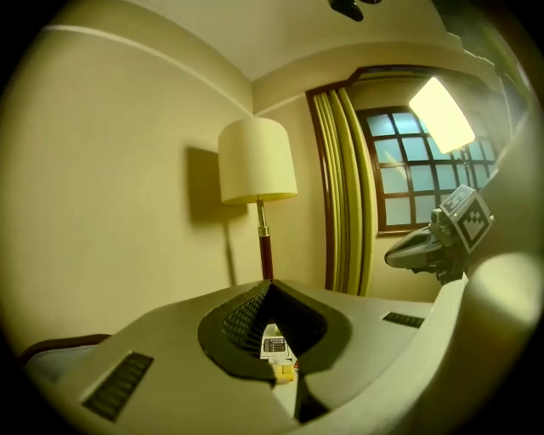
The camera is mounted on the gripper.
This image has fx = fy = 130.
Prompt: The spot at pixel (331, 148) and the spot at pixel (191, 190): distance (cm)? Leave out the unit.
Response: 95.3

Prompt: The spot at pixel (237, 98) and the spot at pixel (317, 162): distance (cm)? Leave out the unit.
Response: 95.5

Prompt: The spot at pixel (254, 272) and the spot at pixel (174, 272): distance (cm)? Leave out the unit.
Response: 65.8

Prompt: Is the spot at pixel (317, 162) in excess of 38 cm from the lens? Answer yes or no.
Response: Yes

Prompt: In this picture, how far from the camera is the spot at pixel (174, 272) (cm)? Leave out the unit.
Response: 51.0

